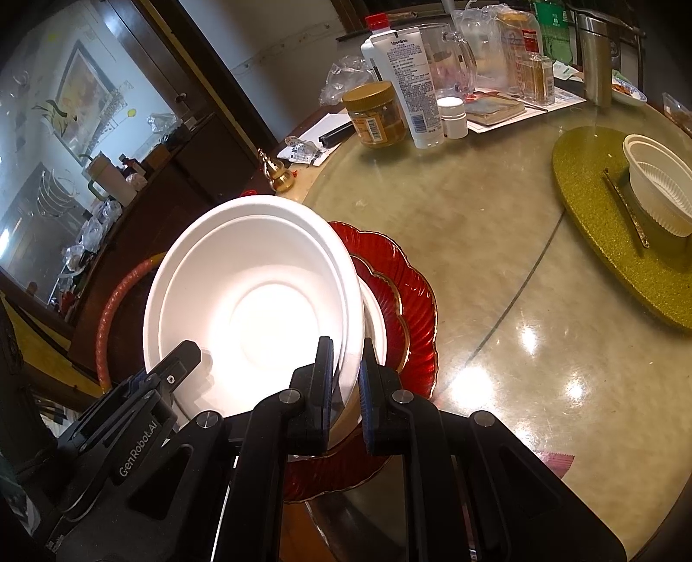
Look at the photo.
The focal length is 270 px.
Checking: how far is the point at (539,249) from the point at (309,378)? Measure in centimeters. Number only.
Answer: 23.8
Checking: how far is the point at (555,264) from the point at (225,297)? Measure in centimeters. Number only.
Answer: 28.6
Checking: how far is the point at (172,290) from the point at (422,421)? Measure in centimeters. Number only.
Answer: 17.6
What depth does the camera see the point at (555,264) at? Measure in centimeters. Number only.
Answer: 19.0
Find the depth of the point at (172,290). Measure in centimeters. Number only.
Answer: 16.2
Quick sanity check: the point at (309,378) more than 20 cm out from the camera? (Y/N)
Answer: N
